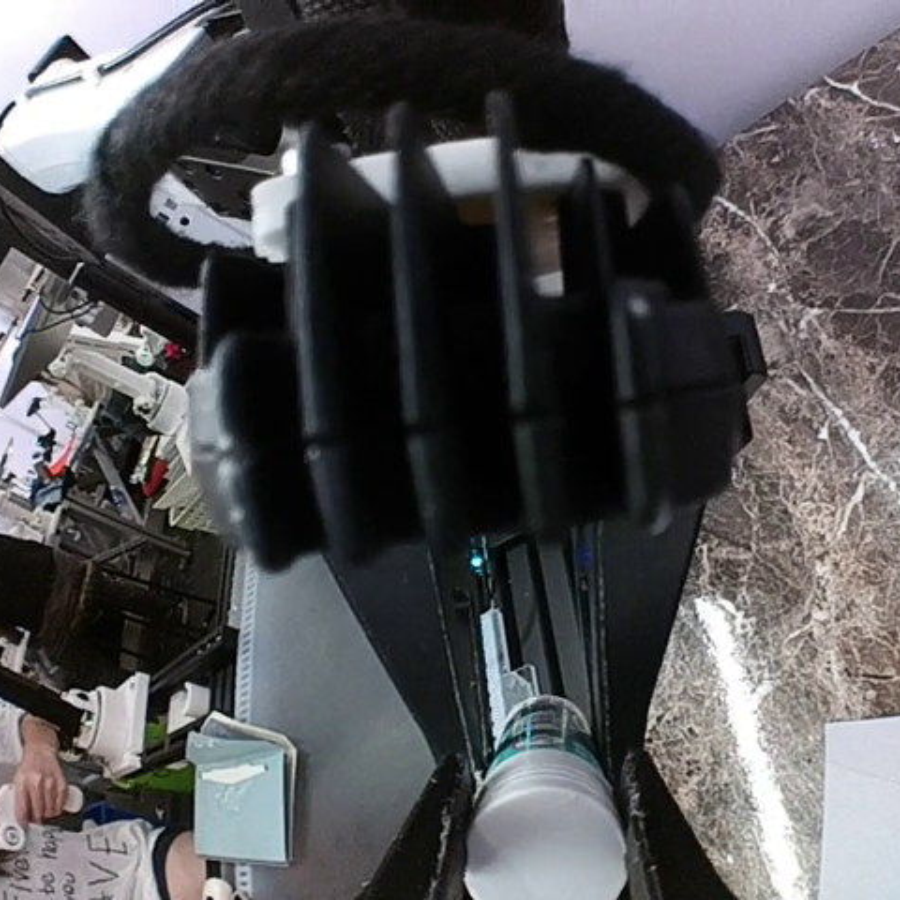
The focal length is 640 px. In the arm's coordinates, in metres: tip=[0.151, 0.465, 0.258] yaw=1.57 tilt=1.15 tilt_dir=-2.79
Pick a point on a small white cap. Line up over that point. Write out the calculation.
Small white cap: at (544, 835)
Where the gripper would land: (543, 777)
Offset right in the picture: about 0.006 m
Offset up in the picture: about -0.009 m
Picture right, in the arm's axes = (cos(yaw), sin(yaw)) = (cos(1.57), sin(1.57)) = (0.001, 1.000)
Picture up, in the arm's axes = (-sin(yaw), cos(yaw)) = (-1.000, 0.001)
Move = offset right * picture right + offset up * picture up = 0.006 * (0.001, 1.000) + (-0.009) * (-1.000, 0.001) = (0.009, 0.006) m
New position = tip + move = (0.151, 0.465) + (0.009, 0.006) = (0.160, 0.471) m
Length of the move = sqrt(0.009^2 + 0.006^2) = 0.011 m
Lined up before the move (within 0.02 m)? 0.011 < 0.02, so yes
